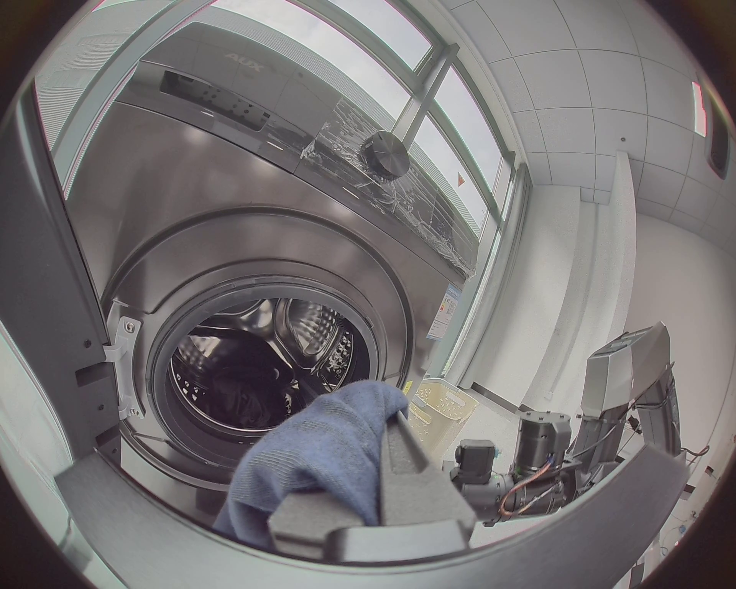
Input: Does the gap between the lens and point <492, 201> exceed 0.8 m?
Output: Yes
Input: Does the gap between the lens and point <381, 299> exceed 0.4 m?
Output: No
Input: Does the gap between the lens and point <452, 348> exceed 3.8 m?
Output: No
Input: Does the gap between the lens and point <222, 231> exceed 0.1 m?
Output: Yes
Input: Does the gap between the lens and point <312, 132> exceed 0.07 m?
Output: Yes
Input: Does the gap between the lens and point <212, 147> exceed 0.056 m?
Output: Yes
